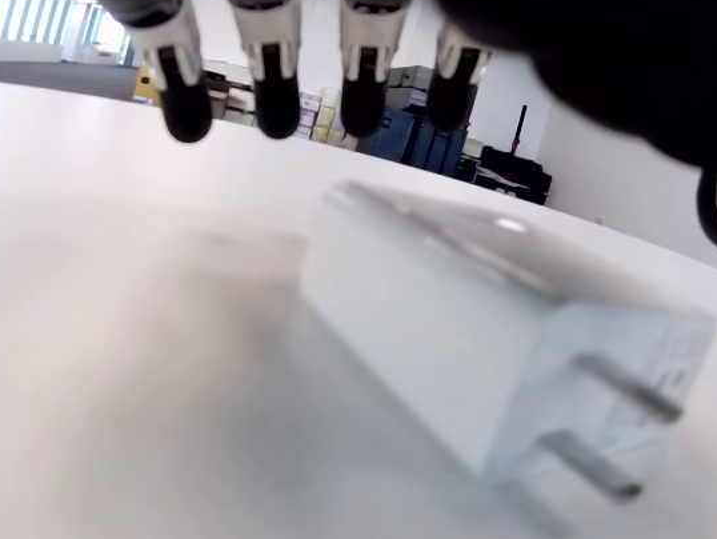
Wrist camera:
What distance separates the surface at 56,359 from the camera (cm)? ~6.9 centimeters
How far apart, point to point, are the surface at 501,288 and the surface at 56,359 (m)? ~0.061 meters
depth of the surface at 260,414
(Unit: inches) ~2.9 inches
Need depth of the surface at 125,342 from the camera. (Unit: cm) ~8.0 centimeters
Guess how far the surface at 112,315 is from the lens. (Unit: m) ~0.087 meters
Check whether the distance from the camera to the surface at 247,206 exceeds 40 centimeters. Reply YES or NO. NO
